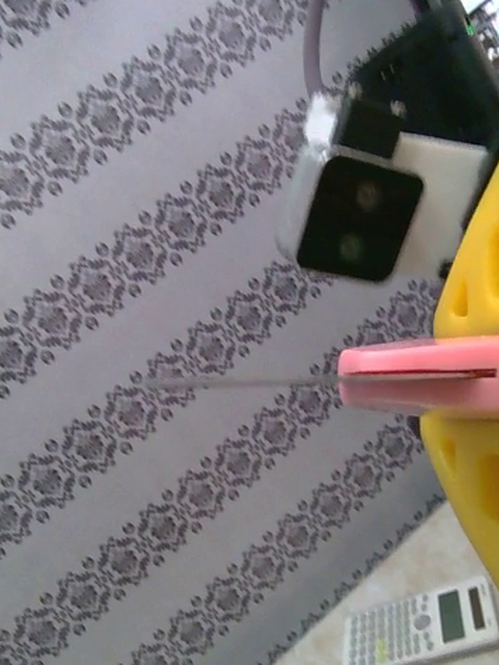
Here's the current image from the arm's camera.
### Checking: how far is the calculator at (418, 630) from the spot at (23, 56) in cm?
71.2 cm

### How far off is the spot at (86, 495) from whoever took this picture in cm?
62.2 cm

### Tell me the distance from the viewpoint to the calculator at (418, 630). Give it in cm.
53.5 cm

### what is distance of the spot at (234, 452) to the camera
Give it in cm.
67.4 cm

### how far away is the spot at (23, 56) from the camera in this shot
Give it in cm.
58.6 cm

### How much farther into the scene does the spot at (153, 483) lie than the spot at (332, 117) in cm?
45.4 cm

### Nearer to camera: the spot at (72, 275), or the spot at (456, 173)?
The spot at (456, 173)

